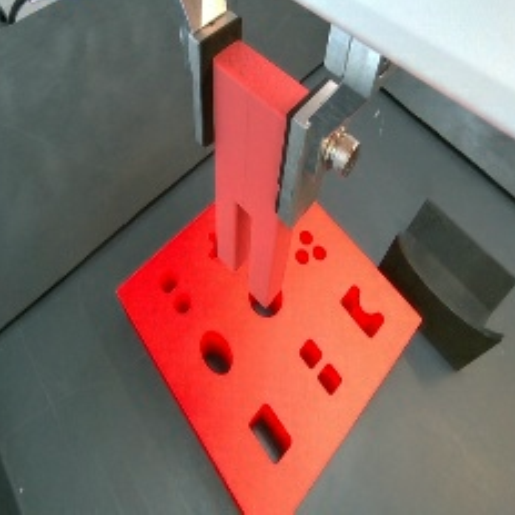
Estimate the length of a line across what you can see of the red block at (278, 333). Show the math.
True size ≈ 22.9 cm
Endpoints: (187, 416), (365, 255)
Size in the image = √((365 - 187)² + (416 - 255)²) = 240 px
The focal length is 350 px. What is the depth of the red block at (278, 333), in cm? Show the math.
Distance from the camera = focal length × true size / size in the image = 350 × 22.9 / 240 = 33.4 cm
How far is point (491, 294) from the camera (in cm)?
40.9
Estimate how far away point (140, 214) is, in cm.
46.6
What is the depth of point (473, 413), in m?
0.370
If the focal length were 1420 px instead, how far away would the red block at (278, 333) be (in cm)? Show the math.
Distance from the camera = focal length × true size / size in the image = 1420 × 22.9 / 240 = 135.5 cm
